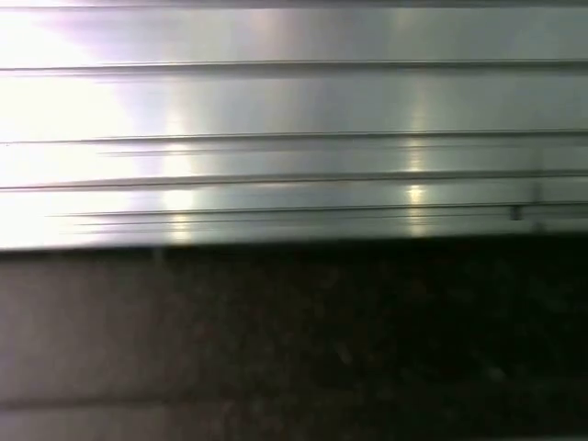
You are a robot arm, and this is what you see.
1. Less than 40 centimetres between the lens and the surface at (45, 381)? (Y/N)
Y
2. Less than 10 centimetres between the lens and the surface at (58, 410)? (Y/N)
N
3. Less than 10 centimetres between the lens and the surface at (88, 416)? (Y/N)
N
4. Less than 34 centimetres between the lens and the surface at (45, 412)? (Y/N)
Y
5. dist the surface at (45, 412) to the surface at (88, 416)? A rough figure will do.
The actual distance between the surface at (45, 412) and the surface at (88, 416) is close to 2 centimetres.
